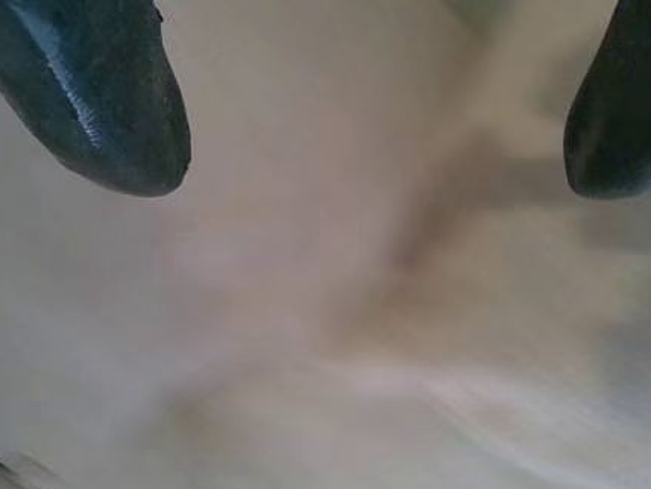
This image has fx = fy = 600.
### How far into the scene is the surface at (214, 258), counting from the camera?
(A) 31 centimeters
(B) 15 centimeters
(A)

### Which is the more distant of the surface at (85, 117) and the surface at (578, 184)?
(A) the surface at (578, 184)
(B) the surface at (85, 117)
(A)

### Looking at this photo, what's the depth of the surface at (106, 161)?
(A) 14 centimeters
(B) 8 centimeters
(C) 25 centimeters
(B)

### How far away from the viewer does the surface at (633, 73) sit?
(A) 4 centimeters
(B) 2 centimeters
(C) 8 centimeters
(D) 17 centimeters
(C)

